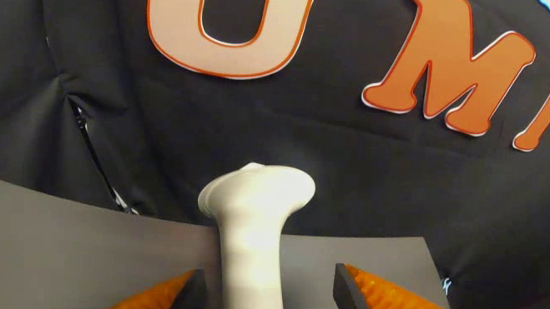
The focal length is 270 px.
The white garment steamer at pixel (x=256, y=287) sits 6.2 inches from the camera.
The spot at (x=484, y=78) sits 16.7 inches from the camera.
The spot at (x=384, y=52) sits 17.6 inches from the camera.
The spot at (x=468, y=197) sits 26.2 inches from the camera.
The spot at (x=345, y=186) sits 27.1 inches from the camera.
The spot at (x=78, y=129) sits 22.0 inches from the camera.
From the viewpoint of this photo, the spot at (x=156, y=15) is 17.3 inches away.
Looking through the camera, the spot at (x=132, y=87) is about 23.2 inches away.
